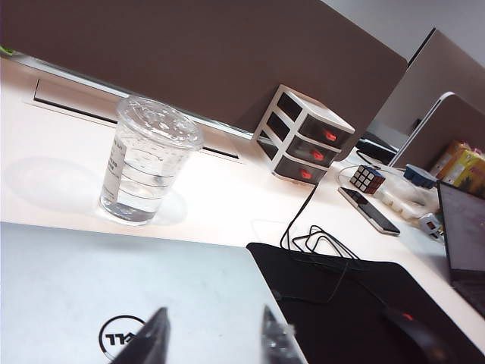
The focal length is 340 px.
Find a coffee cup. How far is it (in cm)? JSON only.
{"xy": [148, 168], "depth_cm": 34.0}
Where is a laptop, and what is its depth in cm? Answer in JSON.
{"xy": [114, 304], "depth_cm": 26.9}
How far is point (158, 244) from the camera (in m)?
0.349
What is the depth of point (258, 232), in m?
0.509
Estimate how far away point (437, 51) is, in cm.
135.4
